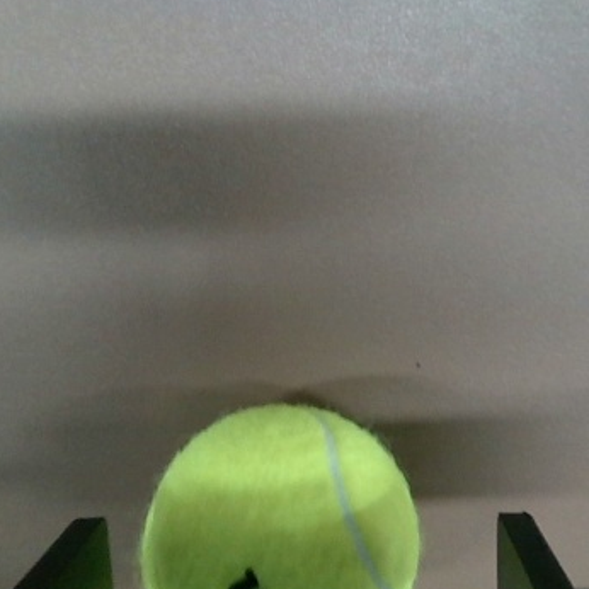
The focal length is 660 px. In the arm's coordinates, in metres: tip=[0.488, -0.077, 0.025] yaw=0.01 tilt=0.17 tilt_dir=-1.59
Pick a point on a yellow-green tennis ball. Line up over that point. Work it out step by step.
Yellow-green tennis ball: pixel (281, 543)
Where the gripper would land: (304, 530)
Gap right in the picture ~ -0.003 m
Gap up in the picture ~ 0.012 m
Picture right, in the arm's axes = (cos(yaw), sin(yaw)) = (cos(0.01), sin(0.01)) = (1.000, 0.010)
Picture up, in the arm's axes = (-sin(yaw), cos(yaw)) = (-0.010, 1.000)
Move = gap right * picture right + gap up * picture up = -0.003 * (1.000, 0.010) + 0.012 * (-0.010, 1.000) = (-0.003, 0.012) m
New position = tip + move = (0.488, -0.077) + (-0.003, 0.012) = (0.485, -0.065) m
Distance to move = sqrt((-0.003)**2 + 0.012**2) = 0.012 m
Lined up before the move (within 0.02 m)? 0.012 < 0.02, so yes
